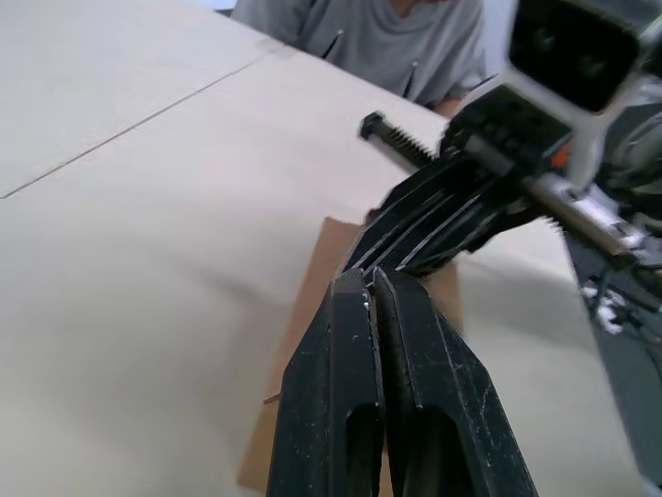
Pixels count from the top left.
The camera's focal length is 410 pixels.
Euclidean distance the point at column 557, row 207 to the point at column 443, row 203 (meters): 0.04
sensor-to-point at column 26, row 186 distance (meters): 0.23
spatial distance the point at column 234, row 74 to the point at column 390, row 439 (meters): 0.44
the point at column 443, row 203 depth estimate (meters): 0.14
